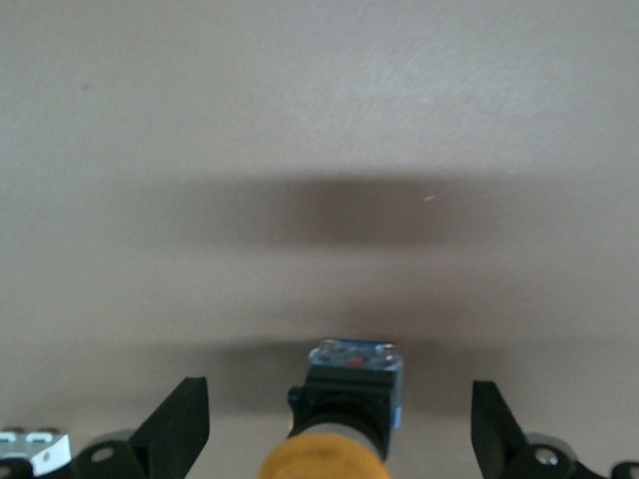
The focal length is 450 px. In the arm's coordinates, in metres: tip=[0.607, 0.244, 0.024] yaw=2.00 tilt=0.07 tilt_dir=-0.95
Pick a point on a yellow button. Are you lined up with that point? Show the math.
Yellow button: at (316, 470)
Spot straight below the gripper: (344, 392)
Offset right in the picture ≈ -0.001 m
Offset up in the picture ≈ 0.004 m
Picture right, in the arm's axes = (cos(yaw), sin(yaw)) = (cos(2.00), sin(2.00)) = (-0.416, 0.909)
Picture up, in the arm's axes = (-sin(yaw), cos(yaw)) = (-0.909, -0.416)
Move = offset right × picture right + offset up × picture up = -0.001 × (-0.416, 0.909) + 0.004 × (-0.909, -0.416) = (-0.003, -0.003) m
Goal = tip + move = (0.607, 0.244) + (-0.003, -0.003) = (0.604, 0.241) m
Distance to move = √((-0.003)² + (-0.003)²) = 0.004 m
Lined up (within 0.02 m)? 0.004 < 0.02, so yes
